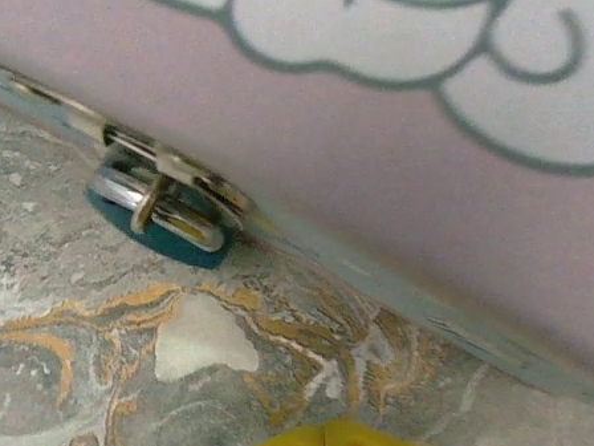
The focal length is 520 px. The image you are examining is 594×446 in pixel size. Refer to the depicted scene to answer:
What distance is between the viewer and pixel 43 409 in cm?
10.6

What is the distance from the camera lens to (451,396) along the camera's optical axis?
4.03 inches

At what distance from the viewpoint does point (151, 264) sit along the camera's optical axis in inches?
4.33

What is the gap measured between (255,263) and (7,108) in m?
0.07

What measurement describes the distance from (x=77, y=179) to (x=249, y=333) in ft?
0.16

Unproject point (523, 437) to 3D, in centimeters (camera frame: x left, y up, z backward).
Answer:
(-4.6, -4.3, -10.0)

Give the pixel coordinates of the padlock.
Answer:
(161, 231)

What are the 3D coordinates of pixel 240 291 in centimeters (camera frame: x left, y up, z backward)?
(1.2, -1.4, -10.8)

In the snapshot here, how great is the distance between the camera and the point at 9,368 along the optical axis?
108 millimetres

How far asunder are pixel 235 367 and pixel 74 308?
0.04m

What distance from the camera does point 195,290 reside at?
4.28 inches

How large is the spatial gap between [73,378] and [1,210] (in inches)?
1.56

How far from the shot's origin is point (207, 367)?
10.6 centimetres

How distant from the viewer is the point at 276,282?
108 mm

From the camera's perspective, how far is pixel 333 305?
107 millimetres
